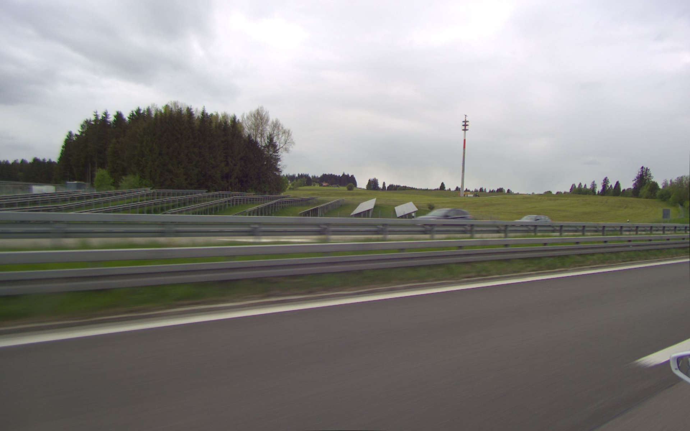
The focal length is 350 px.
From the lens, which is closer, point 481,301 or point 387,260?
point 481,301

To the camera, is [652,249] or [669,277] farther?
[652,249]

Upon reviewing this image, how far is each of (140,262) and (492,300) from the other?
664 centimetres

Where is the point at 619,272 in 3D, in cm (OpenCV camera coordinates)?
(796, 152, 1037)

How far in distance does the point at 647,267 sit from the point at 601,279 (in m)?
3.96

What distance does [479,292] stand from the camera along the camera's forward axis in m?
7.16

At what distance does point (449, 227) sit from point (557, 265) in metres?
3.52

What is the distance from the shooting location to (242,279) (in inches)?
252

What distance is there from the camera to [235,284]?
6.16m

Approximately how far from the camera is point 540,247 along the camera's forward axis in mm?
10789

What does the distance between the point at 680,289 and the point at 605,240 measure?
617cm

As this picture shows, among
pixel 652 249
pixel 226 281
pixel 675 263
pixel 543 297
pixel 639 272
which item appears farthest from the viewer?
pixel 652 249

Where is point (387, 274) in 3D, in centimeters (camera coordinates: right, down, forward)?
(87, 117, 760)

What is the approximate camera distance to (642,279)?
905cm

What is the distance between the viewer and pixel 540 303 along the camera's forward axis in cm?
640

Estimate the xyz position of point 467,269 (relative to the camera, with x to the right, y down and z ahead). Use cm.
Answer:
(301, 123, 888)

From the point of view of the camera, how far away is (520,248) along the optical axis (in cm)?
1030

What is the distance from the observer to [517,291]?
7.36 meters

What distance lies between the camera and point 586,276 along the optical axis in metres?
9.55

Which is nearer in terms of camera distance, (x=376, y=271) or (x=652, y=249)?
(x=376, y=271)

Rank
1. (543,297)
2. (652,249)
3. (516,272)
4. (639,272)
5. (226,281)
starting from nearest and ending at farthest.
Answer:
(226,281)
(543,297)
(516,272)
(639,272)
(652,249)

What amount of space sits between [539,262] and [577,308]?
4.70 m

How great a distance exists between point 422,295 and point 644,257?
12509mm
